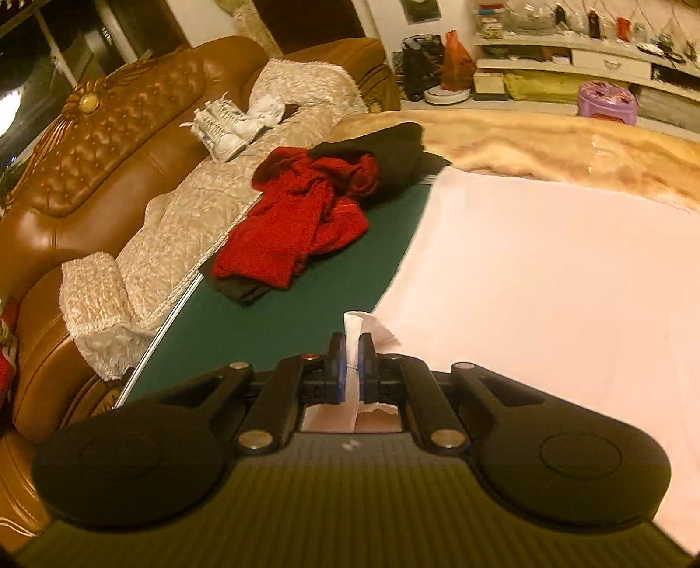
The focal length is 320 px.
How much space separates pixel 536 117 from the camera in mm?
522

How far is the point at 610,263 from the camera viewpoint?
280 millimetres

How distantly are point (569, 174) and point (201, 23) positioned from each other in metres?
2.766

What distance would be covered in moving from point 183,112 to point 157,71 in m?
0.312

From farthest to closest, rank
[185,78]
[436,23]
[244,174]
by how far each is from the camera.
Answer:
1. [436,23]
2. [185,78]
3. [244,174]

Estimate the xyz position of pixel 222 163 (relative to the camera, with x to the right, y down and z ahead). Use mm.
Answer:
(-499, -445, 1156)

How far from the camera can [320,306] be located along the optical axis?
15.38 inches

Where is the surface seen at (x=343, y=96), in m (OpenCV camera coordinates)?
(-0.025, -0.710, 1.147)

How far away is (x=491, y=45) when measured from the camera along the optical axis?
1.450 meters

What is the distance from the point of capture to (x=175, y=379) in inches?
15.64

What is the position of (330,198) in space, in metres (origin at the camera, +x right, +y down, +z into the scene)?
(-0.027, -0.107, 0.438)

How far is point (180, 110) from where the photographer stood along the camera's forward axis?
122.3cm

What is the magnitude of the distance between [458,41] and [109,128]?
1.970m

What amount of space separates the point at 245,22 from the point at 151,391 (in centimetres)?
287.6

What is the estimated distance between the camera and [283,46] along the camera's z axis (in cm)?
230.7

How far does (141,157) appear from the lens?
1.120 meters

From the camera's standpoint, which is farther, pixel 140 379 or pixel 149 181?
pixel 149 181

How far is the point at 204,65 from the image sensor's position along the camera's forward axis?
50.47 inches

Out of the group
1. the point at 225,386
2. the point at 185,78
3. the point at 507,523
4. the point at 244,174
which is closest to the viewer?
the point at 507,523

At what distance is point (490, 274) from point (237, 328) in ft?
1.067

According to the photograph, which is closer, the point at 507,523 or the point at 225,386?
the point at 507,523

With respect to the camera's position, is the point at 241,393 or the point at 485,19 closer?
the point at 241,393

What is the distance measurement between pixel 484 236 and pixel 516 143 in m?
0.259
